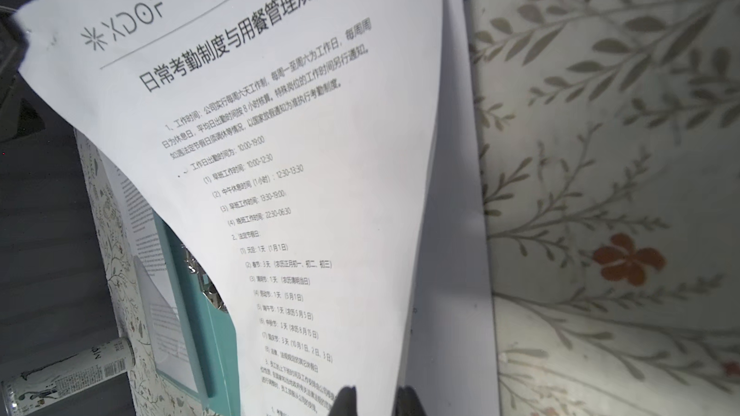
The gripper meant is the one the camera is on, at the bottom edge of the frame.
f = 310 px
Prompt: What offset, measured in the gripper's frame, separates the fingertips from the sheet at [250, 81]?
Response: Left: 0.059 m, up: 0.079 m, forward: 0.100 m

